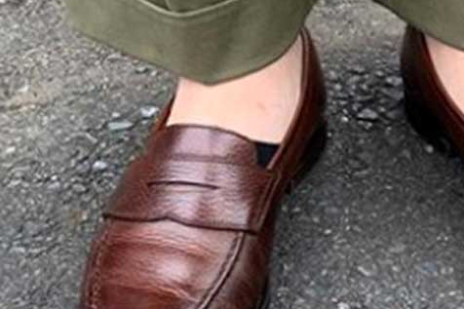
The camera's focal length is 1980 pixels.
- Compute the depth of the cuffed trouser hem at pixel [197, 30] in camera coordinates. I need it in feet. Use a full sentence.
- The distance from the camera to the cuffed trouser hem at pixel [197, 30] is 4.1ft.
